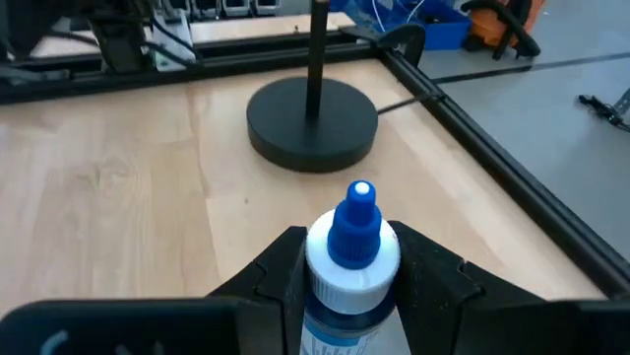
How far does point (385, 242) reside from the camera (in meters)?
0.09

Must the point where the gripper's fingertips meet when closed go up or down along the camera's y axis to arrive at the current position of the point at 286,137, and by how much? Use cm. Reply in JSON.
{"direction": "up", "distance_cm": 6.1}

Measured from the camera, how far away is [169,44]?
0.42 m

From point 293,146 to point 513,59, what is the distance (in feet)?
8.85

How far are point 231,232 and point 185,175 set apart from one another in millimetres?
87

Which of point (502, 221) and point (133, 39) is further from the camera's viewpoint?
point (133, 39)

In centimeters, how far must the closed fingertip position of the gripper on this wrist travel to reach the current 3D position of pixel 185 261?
19.9

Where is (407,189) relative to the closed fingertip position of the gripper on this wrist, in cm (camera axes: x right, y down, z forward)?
(8.4, -0.7, 22.3)

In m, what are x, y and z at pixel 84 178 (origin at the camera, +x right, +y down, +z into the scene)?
(-0.227, 0.000, 0.309)

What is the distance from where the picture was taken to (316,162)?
32.4 cm

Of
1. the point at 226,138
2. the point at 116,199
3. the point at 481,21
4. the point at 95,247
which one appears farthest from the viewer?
the point at 481,21

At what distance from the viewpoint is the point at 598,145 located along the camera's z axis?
69.04 inches

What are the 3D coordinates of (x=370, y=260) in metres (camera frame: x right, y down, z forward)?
(0.013, 0.020, 0.076)

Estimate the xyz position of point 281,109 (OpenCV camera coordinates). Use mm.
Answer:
(-40, -78, 361)

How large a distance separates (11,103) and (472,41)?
2.73 metres

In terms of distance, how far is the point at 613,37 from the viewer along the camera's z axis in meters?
2.80

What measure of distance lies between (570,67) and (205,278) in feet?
9.97

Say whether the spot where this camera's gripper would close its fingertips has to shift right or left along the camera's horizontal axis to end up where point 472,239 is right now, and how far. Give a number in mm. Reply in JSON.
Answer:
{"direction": "right", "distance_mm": 135}

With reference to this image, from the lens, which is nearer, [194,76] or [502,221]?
[502,221]

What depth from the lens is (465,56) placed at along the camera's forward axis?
7.719 ft

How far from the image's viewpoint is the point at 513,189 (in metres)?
0.33

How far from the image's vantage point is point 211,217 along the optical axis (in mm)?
292

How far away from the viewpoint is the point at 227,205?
0.30 m

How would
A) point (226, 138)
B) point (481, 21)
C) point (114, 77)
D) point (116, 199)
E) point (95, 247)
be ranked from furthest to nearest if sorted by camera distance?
1. point (481, 21)
2. point (114, 77)
3. point (226, 138)
4. point (116, 199)
5. point (95, 247)

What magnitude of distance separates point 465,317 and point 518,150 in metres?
1.93

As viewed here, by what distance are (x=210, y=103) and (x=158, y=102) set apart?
6.3 cm

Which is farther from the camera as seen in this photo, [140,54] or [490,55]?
[490,55]
